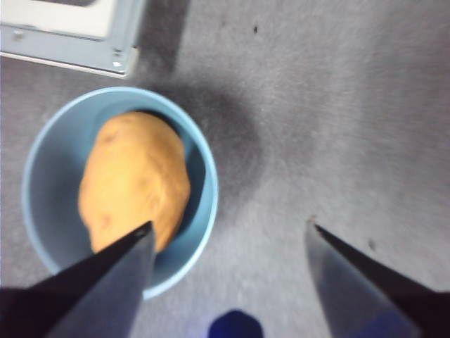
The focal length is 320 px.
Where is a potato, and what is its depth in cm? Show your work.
Pixel: (135, 182)
Endpoints: (81, 181), (188, 181)
Apparent size = 188 - 81 = 107 px
Real size: about 6.4 cm
Distance from the camera = focal length * real size / apparent size = 320 * 6.4 / 107 = 19.1 cm
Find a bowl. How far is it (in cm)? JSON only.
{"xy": [57, 230], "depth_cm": 20.6}
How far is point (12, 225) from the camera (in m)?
0.262
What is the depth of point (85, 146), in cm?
22.4
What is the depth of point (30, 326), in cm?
5.9
